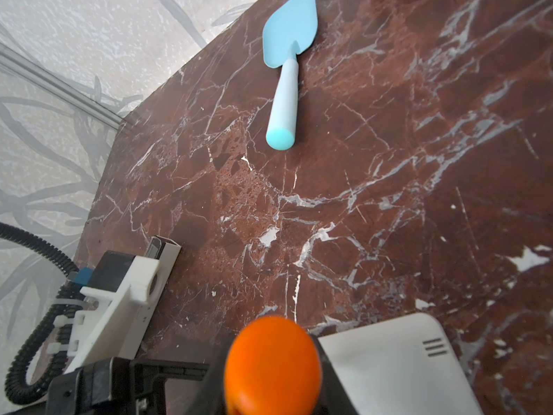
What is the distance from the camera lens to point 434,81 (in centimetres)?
17.0

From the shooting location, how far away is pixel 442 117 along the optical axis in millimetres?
159

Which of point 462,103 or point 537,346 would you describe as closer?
point 537,346

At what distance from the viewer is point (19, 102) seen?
533 millimetres

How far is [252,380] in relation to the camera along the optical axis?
0.194ft

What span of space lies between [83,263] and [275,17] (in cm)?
53.3

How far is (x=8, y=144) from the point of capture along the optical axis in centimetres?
50.9

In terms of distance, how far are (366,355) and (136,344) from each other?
10.14 inches

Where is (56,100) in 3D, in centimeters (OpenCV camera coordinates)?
(-57.0, -25.9, 59.0)

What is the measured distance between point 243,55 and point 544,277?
1.225 ft

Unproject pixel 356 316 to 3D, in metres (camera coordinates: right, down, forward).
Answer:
(0.050, 0.064, 0.149)

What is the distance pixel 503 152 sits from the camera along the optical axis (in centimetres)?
13.5

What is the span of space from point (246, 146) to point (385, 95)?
0.146 meters

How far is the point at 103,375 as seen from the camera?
0.122m

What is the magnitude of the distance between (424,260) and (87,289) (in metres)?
0.226

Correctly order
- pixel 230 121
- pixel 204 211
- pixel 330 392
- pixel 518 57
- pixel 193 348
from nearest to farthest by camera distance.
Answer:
1. pixel 330 392
2. pixel 518 57
3. pixel 193 348
4. pixel 204 211
5. pixel 230 121

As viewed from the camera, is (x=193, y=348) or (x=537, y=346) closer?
(x=537, y=346)

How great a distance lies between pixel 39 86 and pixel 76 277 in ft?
2.190

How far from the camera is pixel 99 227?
18.55 inches

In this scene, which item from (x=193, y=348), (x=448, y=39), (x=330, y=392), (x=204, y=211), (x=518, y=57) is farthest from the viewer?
(x=204, y=211)

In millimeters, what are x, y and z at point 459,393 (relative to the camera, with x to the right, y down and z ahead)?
(83, 79, 110)

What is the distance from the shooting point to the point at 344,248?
0.168m

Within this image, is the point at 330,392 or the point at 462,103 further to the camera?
the point at 462,103
